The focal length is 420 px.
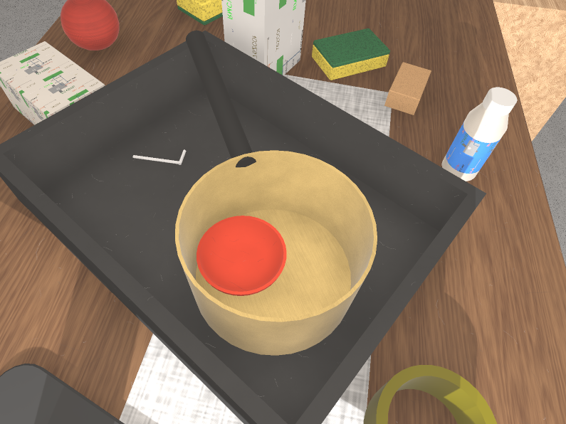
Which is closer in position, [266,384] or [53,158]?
[266,384]

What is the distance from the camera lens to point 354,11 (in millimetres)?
732

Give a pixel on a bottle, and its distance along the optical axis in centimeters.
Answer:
[480, 134], 45.7 centimeters

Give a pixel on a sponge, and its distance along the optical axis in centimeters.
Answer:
(349,53), 61.1 centimeters

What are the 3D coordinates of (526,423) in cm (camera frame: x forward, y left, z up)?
(36.3, -21.3, -18.5)

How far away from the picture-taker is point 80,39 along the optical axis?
1.940 ft

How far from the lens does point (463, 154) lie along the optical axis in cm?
48.7

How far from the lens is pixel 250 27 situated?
52.2 centimetres

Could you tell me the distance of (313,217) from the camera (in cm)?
46.2

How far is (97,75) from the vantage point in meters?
0.600

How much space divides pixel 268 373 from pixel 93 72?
49.2 cm

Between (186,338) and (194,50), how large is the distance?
29.9cm

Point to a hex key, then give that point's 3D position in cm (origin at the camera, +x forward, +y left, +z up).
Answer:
(162, 160), at (50.6, 14.7, 6.3)

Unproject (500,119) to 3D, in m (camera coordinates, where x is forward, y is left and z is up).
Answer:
(0.443, -0.233, 0.099)

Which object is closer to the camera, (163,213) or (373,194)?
(163,213)

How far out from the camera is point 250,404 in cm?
29.2

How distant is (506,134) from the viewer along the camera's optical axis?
22.46 inches

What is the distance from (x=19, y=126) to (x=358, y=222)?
451mm

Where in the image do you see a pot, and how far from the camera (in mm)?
(305,221), 464 mm

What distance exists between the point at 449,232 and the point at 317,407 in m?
0.197
